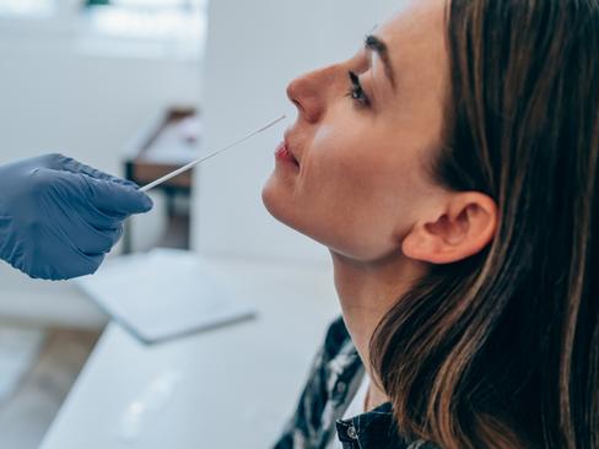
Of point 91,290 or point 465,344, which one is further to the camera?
point 91,290

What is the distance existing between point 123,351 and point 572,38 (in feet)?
3.05

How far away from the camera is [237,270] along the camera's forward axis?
1716 millimetres

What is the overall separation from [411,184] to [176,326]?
716 millimetres

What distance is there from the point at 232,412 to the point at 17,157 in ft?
5.42

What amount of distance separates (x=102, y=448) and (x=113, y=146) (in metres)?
1.58

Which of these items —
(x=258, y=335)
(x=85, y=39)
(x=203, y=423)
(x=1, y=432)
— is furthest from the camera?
(x=85, y=39)

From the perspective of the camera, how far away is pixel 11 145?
2497 millimetres

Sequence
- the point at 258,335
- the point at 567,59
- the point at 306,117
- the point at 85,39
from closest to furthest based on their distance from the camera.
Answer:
the point at 567,59 → the point at 306,117 → the point at 258,335 → the point at 85,39

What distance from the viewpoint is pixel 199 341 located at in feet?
4.58

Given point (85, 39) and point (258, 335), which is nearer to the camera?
point (258, 335)

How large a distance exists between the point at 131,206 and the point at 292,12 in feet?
2.69

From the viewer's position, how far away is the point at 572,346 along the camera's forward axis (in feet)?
2.75

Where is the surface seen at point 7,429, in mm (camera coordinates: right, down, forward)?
(-867, 612, 2147)

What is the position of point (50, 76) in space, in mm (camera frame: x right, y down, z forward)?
(-840, -500, 2448)

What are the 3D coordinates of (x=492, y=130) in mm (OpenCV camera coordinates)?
(201, -98, 780)

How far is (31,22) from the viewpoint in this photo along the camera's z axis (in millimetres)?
2537

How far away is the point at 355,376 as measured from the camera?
1119 mm

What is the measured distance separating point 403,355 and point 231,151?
2.84ft

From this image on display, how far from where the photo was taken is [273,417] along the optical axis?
4.01 feet

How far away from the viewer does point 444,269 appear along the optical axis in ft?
2.92

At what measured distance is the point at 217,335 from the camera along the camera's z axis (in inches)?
56.1

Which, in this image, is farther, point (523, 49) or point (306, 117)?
point (306, 117)
